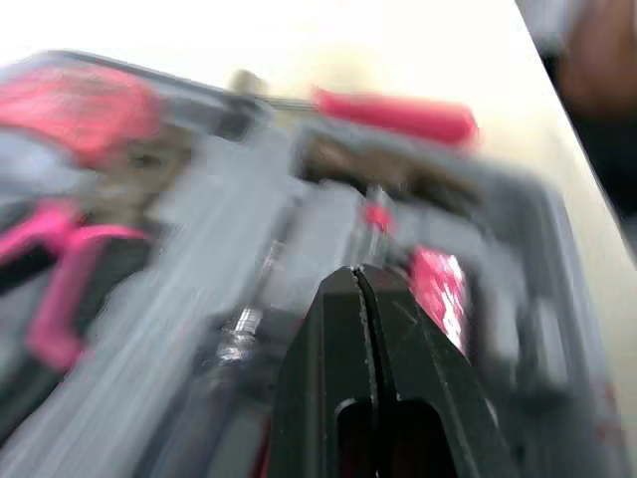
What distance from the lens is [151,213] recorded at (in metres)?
0.135

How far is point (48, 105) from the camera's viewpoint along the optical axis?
16.2 centimetres

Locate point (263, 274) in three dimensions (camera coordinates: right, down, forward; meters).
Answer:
(-0.019, 0.011, 0.127)

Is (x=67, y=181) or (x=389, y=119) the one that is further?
(x=389, y=119)

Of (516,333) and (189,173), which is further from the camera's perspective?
(189,173)

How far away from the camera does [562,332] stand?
12.2 centimetres

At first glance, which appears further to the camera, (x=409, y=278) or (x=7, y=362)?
(x=409, y=278)

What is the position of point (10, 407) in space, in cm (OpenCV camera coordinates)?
(-7.3, 3.9, 9.0)

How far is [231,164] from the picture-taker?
0.525 feet

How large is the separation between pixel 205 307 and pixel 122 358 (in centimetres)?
2.5

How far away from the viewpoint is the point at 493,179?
0.171 m

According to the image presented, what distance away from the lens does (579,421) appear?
10.4 centimetres

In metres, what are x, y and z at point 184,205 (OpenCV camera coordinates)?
(-0.050, -0.012, 0.140)

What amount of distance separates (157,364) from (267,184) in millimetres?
79

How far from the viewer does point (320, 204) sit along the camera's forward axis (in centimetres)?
15.4

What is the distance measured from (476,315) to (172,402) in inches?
3.67

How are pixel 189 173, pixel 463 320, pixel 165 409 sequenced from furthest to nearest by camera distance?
pixel 189 173
pixel 463 320
pixel 165 409

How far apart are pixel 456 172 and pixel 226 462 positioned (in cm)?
14.1

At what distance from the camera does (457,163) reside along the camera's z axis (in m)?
0.174

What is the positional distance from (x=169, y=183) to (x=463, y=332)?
0.115m

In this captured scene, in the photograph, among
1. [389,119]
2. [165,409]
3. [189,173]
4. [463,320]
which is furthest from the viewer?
[389,119]

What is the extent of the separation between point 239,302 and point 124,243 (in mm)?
42

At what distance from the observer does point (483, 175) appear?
17.2 cm
